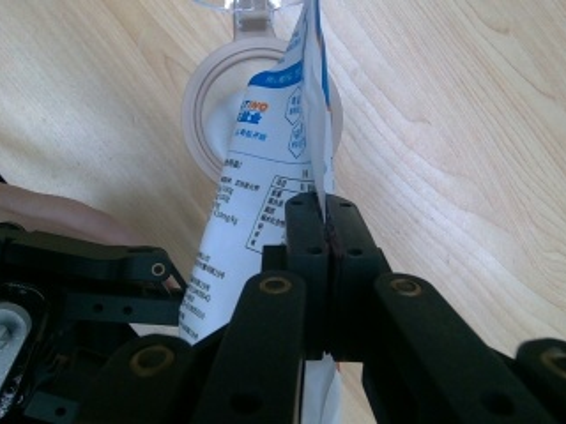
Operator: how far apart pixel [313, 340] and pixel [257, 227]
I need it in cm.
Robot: around 5.8 cm
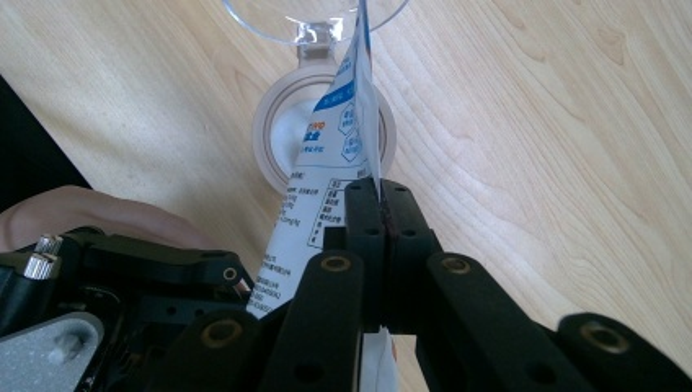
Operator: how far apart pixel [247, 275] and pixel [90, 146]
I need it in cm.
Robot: around 21.3 cm
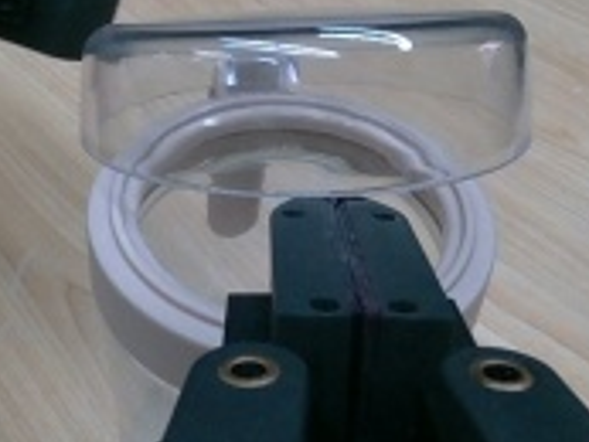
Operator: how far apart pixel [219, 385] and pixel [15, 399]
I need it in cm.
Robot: around 16.5 cm
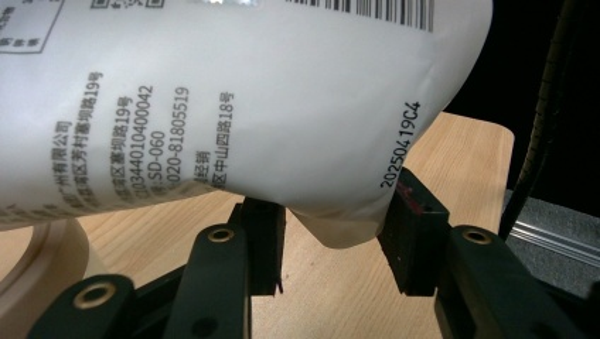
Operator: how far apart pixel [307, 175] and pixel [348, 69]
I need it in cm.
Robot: around 2.3 cm
